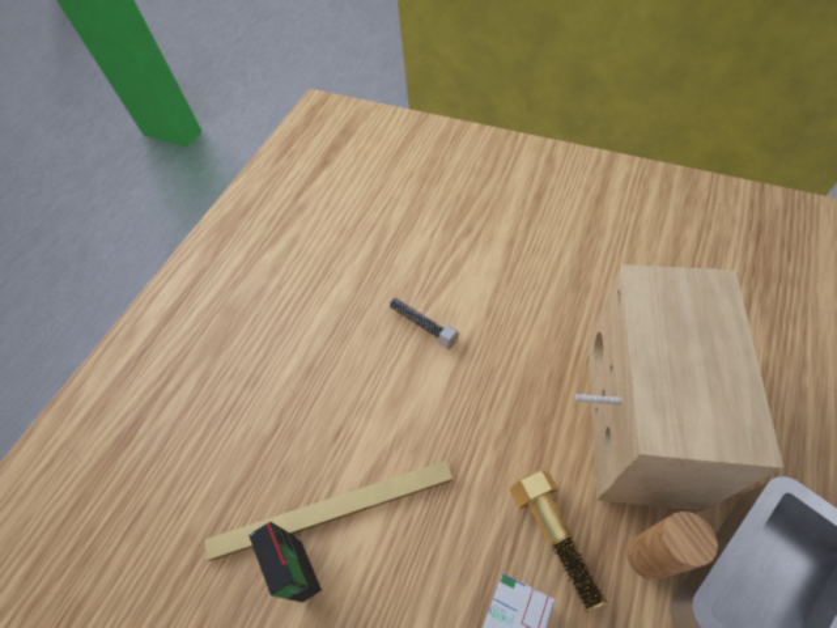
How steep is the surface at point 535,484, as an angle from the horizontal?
0°.
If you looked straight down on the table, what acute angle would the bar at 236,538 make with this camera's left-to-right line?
17°.
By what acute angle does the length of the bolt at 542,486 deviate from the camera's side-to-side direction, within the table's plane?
67°.
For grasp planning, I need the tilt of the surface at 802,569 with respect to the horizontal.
0°.
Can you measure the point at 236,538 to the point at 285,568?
8.1 cm.
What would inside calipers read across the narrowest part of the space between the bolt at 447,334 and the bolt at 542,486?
11.1 cm.
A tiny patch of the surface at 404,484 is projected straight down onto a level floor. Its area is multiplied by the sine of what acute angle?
89°.
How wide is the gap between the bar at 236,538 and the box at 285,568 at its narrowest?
0.5 cm.
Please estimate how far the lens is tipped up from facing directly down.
32°.
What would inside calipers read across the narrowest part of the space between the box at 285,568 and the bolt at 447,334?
16.5 cm.
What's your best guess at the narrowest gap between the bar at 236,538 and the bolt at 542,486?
3.8 cm.
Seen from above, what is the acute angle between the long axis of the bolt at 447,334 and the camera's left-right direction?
38°.
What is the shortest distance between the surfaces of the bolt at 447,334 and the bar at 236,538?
8.5 cm.
